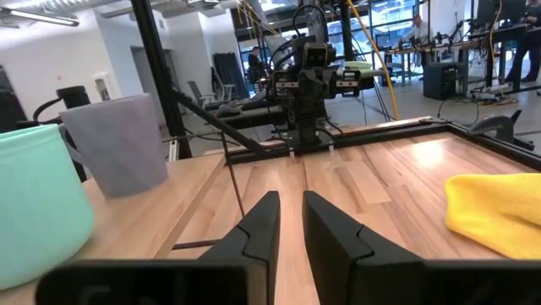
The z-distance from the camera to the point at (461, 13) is 433.3 cm.
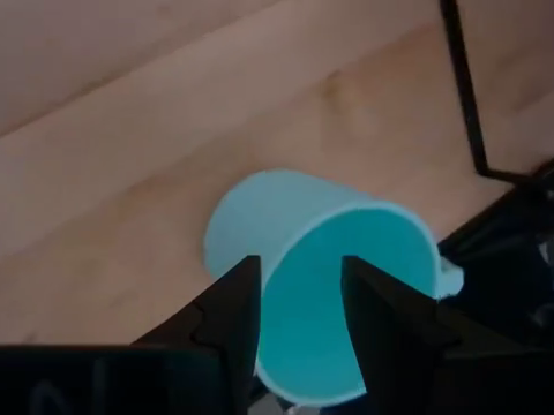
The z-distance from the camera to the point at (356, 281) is 9.0 cm.
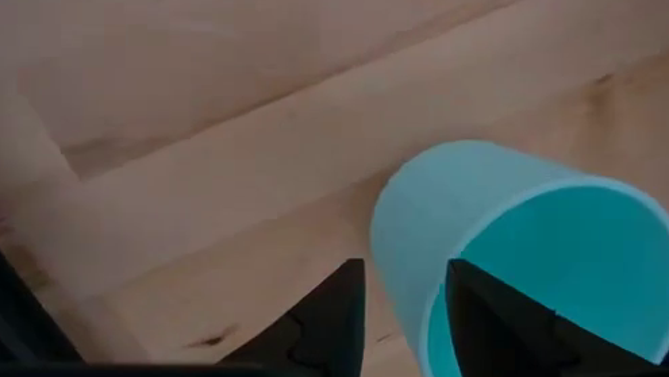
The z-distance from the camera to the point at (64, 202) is 17.0 cm.
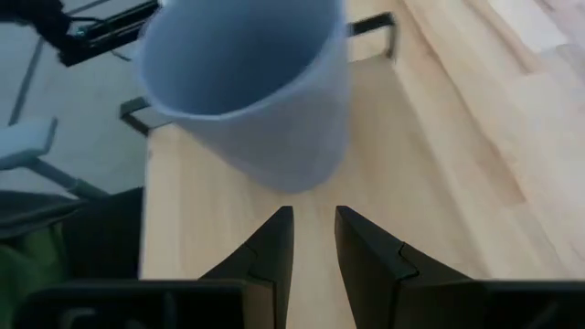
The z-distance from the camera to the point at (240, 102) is 17.2 cm.
